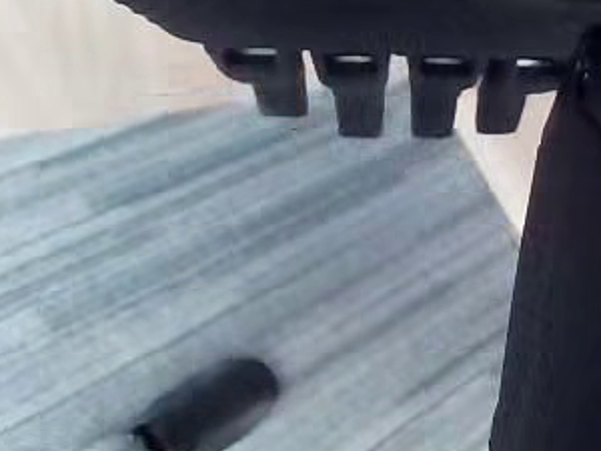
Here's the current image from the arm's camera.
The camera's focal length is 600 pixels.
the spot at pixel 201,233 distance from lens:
62.1 cm.
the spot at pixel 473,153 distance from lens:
67.3 cm.
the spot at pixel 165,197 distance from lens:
62.6 cm.
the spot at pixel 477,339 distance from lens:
62.5 cm.
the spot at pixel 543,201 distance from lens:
5.9 cm.
